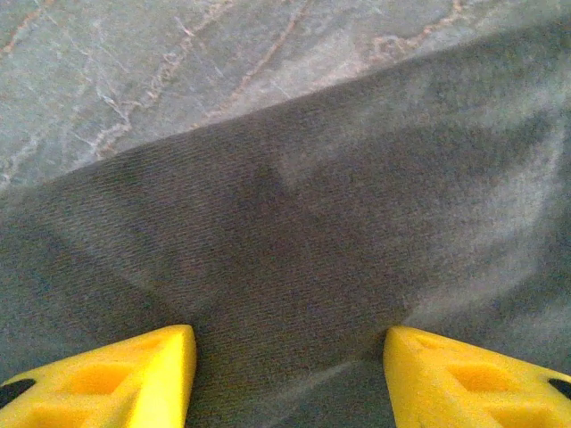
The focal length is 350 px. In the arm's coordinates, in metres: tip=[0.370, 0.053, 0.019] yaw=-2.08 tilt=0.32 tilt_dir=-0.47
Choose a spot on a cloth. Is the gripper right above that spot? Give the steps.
Cloth: pixel (397, 195)
Spot straight below the gripper: (290, 342)
Gap right in the picture ≈ 0.027 m
Gap up in the picture ≈ 0.039 m
Picture right, in the arm's axes = (cos(yaw), sin(yaw)) = (cos(-2.08), sin(-2.08)) = (-0.487, -0.873)
Picture up, in the arm's axes = (-sin(yaw), cos(yaw)) = (0.873, -0.487)
Move = gap right · picture right + gap up · picture up = 0.027 · (-0.487, -0.873) + 0.039 · (0.873, -0.487) = (0.021, -0.043) m
New position = tip + move = (0.370, 0.053) + (0.021, -0.043) = (0.391, 0.010) m
Length of the move = √(0.021² + (-0.043)²) = 0.048 m
Lined up (within 0.02 m)? 0.048 ≥ 0.02, so no
